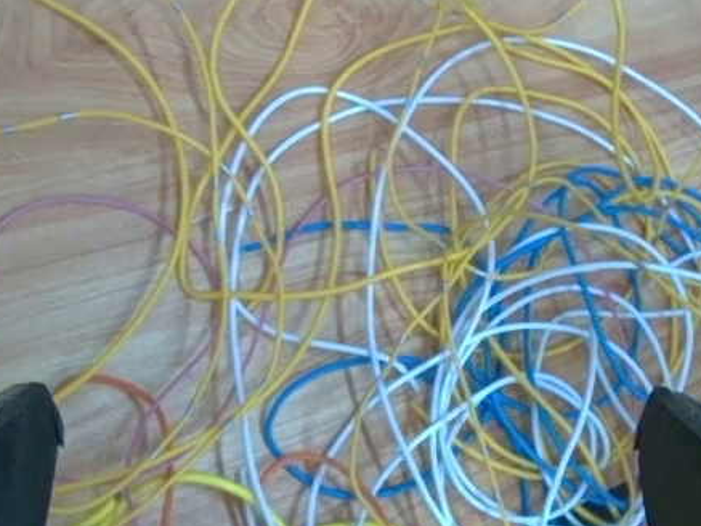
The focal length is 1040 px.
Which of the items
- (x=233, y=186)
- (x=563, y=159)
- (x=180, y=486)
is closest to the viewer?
(x=180, y=486)

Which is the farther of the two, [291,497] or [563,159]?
[563,159]

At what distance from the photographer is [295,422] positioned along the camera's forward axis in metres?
0.29

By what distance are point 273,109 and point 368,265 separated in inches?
2.05

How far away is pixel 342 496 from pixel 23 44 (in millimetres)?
148

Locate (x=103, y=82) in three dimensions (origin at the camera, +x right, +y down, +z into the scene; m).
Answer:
(-0.066, -0.048, 0.280)

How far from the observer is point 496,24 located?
1.093 ft

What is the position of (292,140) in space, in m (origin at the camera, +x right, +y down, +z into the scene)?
(-0.017, -0.035, 0.299)

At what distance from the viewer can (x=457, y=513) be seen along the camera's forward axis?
0.989 ft

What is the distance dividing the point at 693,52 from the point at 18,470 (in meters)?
0.31

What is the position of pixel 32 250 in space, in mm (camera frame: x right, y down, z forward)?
(-81, -3, 265)

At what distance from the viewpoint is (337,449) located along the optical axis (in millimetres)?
289

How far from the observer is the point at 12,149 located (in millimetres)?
267

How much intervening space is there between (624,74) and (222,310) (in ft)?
0.55

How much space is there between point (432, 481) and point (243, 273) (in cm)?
8.1

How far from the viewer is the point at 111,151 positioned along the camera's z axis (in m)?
0.28

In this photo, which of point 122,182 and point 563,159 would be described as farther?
point 563,159

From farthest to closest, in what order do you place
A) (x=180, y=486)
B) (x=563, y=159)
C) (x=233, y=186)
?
(x=563, y=159) > (x=233, y=186) > (x=180, y=486)

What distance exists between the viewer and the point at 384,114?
31.3cm

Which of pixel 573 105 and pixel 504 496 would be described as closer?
pixel 504 496

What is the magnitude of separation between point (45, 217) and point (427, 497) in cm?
12.7

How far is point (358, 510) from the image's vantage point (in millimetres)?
288

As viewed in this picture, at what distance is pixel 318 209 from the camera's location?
0.984 feet
